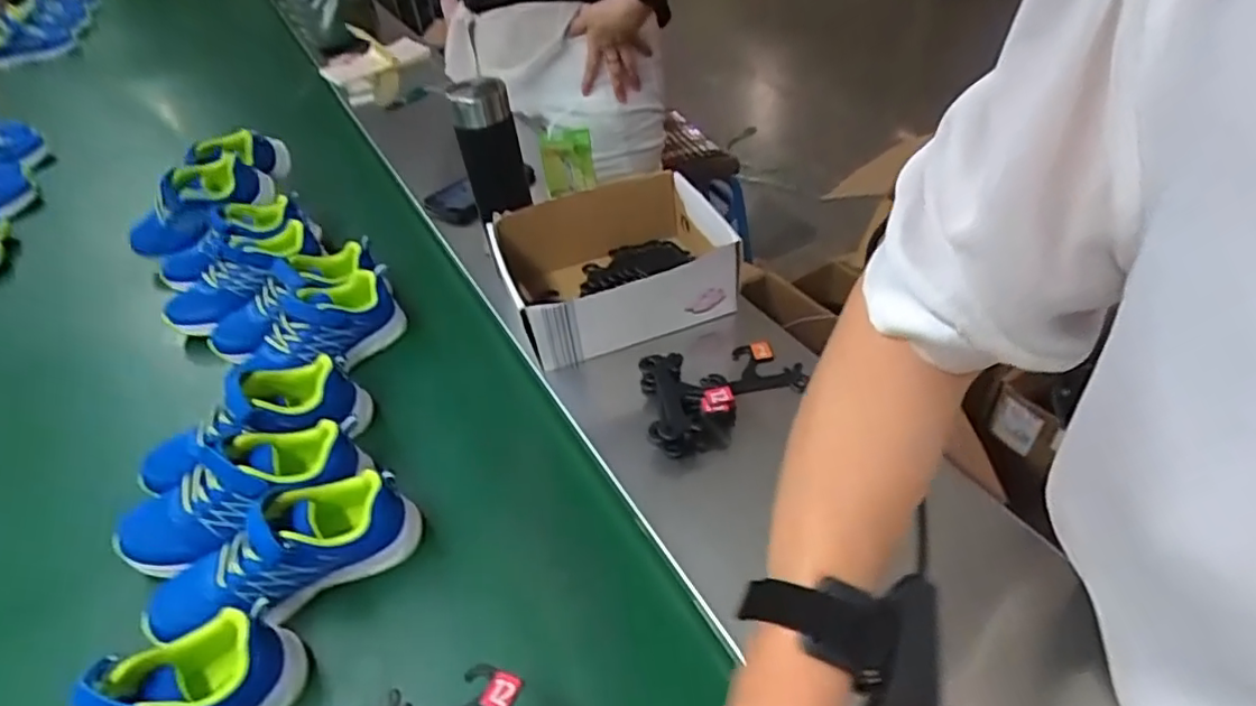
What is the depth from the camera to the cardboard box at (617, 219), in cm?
75.5
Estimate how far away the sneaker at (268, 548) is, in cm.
55.7
